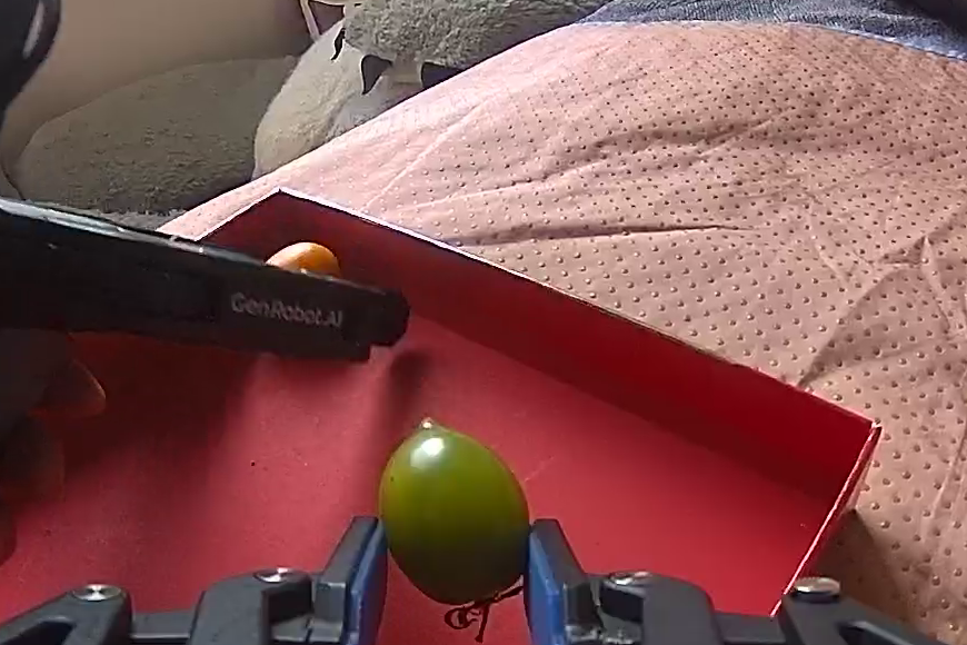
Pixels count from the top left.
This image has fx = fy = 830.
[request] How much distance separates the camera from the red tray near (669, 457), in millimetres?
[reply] That's 228mm.
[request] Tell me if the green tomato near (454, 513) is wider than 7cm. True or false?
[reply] False
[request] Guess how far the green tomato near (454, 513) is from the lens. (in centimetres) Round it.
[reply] The green tomato near (454, 513) sits about 13cm away.
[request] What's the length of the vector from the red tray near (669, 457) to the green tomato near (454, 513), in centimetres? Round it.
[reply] I'd say 11cm.
